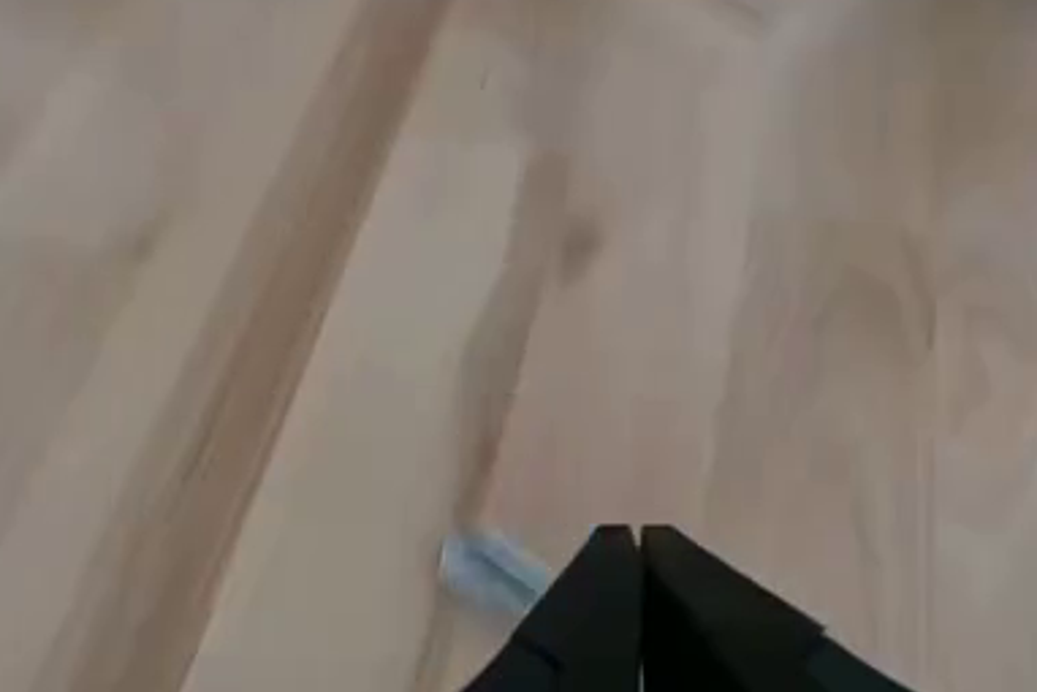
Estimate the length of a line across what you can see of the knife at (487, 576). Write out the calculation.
Physical span ≈ 1.6 cm
Edges: (467, 604), (514, 541)
Apparent span = √((514 − 467)² + (604 − 541)²) = 79 px
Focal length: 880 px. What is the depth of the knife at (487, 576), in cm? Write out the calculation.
Distance = focal length × physical span ÷ apparent span = 880 × 1.6 ÷ 79 = 17.8 cm
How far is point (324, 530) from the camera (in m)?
0.183
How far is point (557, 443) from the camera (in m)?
0.195
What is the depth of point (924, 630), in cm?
17.9
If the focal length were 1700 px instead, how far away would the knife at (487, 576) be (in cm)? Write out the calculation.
Distance = focal length × physical span ÷ apparent span = 1700 × 1.6 ÷ 79 = 34.4 cm
